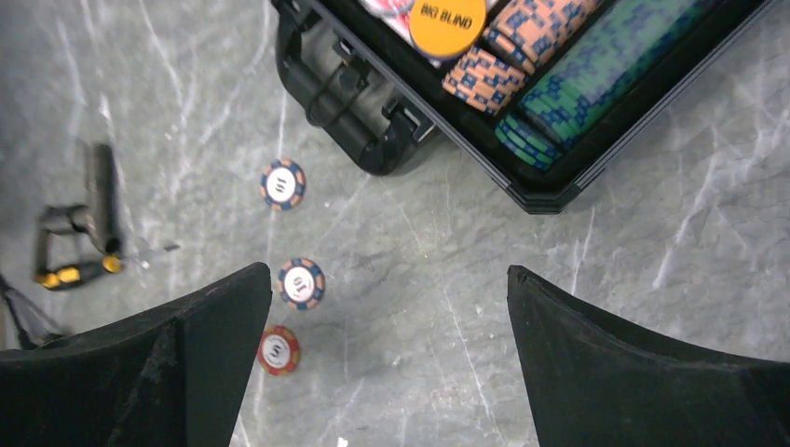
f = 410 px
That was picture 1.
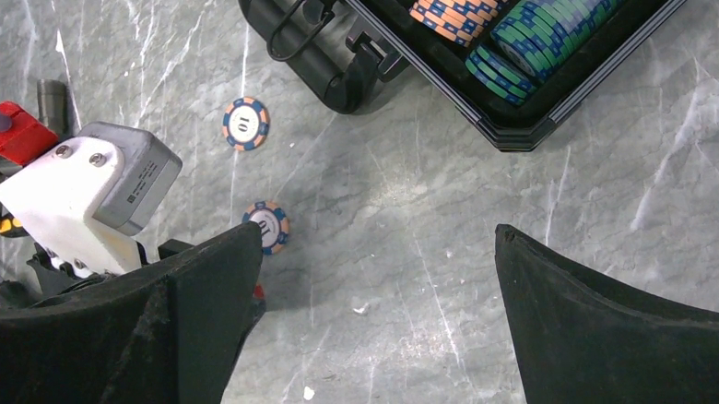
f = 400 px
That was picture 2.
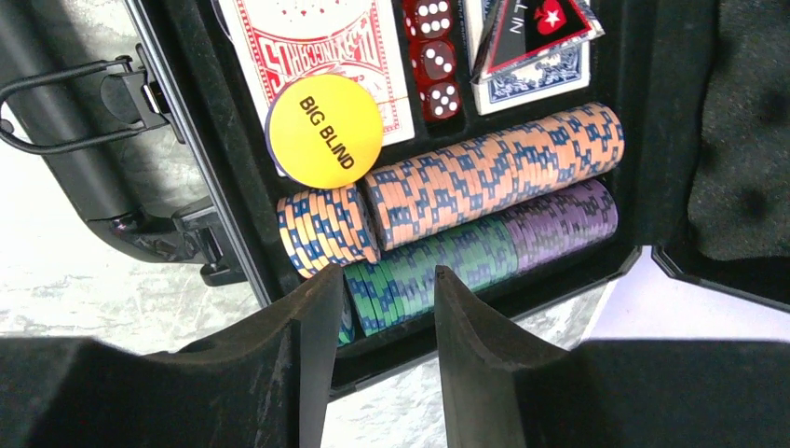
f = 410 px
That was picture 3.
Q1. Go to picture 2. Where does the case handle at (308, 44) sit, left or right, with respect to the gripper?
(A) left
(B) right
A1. (A)

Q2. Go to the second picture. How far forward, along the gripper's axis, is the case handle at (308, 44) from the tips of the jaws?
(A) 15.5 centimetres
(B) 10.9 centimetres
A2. (A)

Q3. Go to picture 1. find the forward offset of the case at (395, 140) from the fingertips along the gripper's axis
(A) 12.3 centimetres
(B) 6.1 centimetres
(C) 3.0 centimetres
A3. (A)

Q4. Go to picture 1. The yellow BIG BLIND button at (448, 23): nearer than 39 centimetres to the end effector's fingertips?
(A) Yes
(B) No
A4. (A)

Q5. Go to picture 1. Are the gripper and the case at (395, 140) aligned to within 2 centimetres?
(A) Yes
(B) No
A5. (B)

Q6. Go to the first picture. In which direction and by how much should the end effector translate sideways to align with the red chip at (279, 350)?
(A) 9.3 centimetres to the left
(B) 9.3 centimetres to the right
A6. (A)

